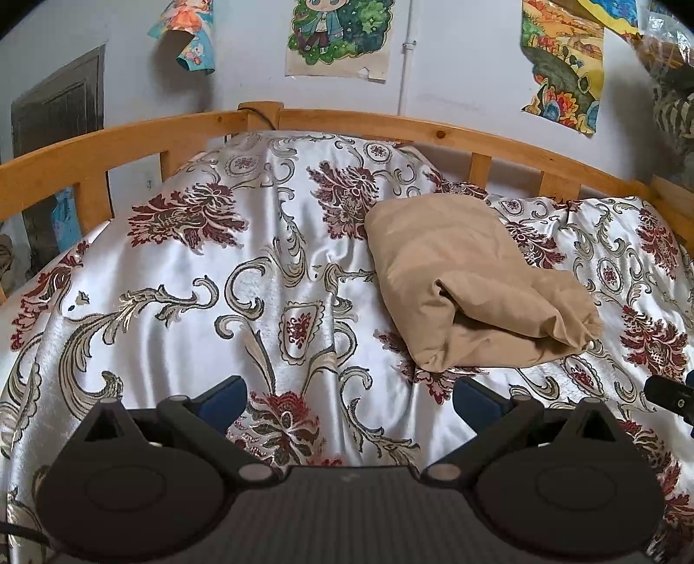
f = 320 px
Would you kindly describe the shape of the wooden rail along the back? Long and gently curved
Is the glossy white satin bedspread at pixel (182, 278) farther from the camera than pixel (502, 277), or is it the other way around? pixel (502, 277)
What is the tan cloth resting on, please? A patterned, shiny white fabric cover
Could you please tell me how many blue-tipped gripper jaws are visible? Two
